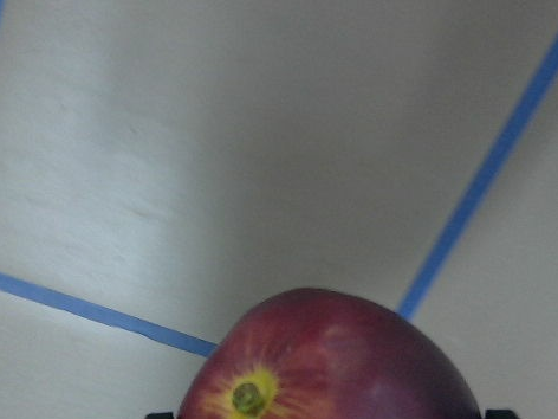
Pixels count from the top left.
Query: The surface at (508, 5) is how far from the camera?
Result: I'd say 24.2 cm.
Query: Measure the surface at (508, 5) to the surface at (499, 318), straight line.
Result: Roughly 15.8 cm in a straight line.
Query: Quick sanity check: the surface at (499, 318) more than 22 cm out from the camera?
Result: Yep
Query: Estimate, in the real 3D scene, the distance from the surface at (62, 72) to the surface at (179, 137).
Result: The distance is about 5.9 cm.
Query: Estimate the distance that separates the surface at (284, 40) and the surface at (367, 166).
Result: approx 7.0 cm
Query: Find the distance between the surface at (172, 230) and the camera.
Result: Its depth is about 27.5 cm.
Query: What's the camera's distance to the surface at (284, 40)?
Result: Maybe 24.6 cm.
